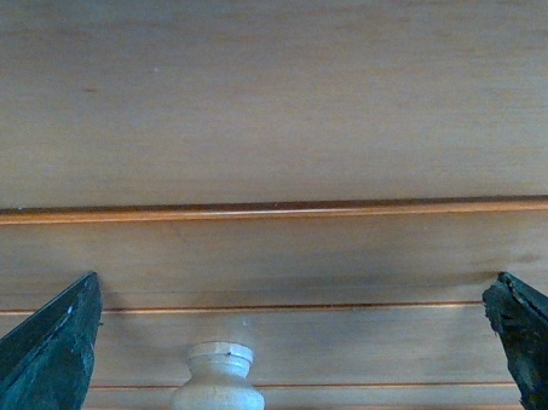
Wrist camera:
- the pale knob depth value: 12.3 centimeters
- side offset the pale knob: 1.5 centimeters to the left
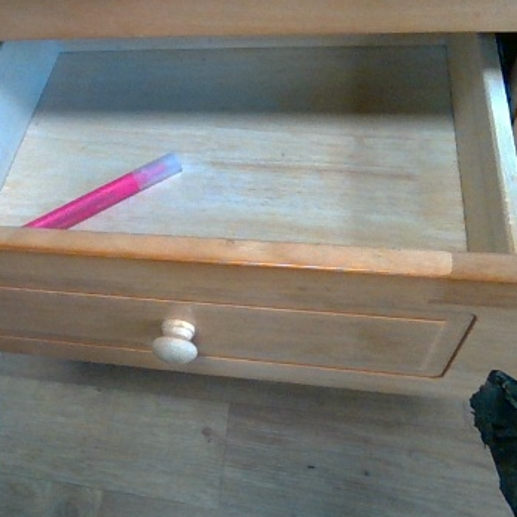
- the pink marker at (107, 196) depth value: 42.5 centimeters
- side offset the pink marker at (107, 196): 5.9 centimeters to the left
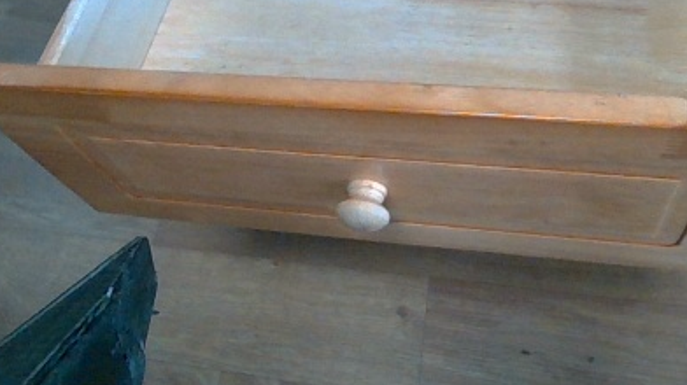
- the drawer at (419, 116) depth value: 26.7 centimeters
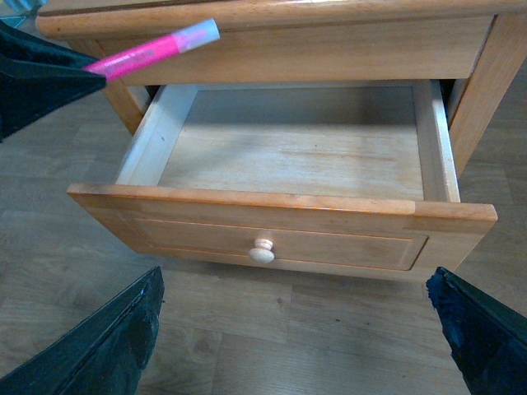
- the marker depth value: 21.7 centimeters
